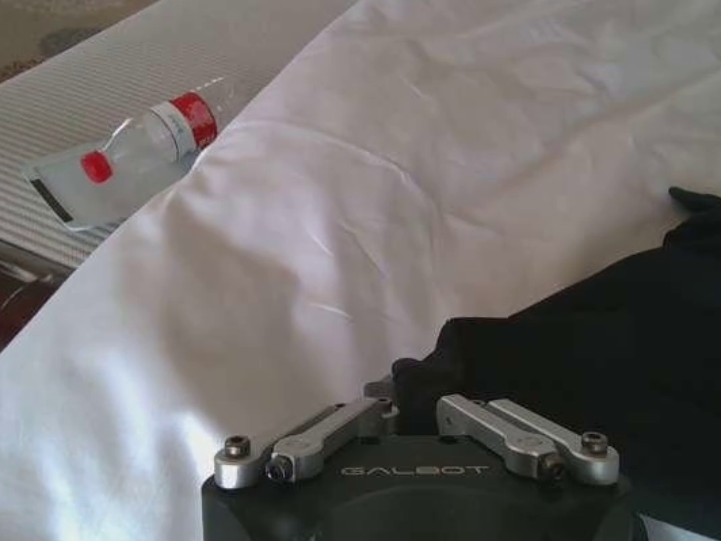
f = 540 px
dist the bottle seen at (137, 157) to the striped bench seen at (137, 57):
30.5 cm
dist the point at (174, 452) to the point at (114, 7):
204.1 cm
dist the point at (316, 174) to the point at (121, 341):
15.7 cm
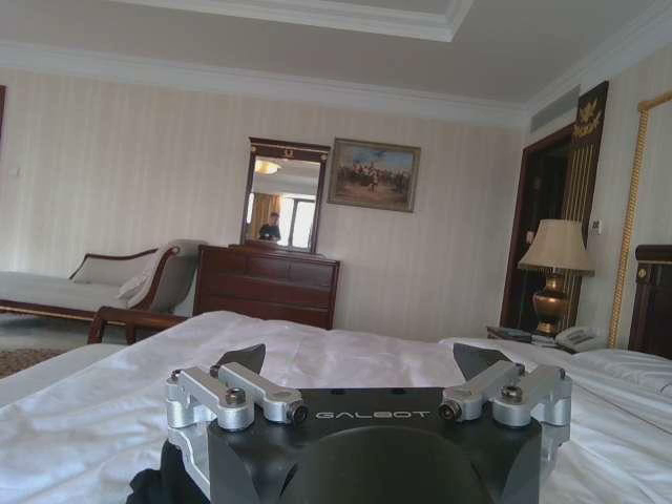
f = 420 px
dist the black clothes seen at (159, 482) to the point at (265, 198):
341.5 cm
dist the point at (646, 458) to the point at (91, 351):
183.3 cm
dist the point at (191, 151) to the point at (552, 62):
305.3 cm
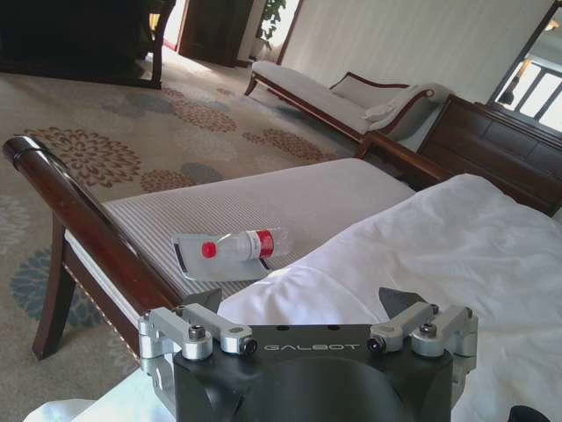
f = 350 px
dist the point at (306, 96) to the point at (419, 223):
278.5 cm
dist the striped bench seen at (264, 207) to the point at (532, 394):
71.1 cm
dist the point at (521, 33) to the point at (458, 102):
80.5 cm
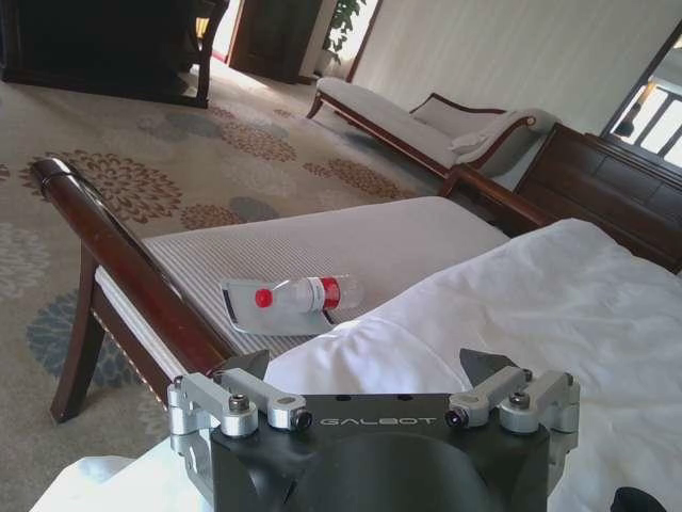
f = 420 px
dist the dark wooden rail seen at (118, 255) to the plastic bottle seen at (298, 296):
31.0 cm
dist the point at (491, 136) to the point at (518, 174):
48.9 cm
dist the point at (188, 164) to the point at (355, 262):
146.3 cm
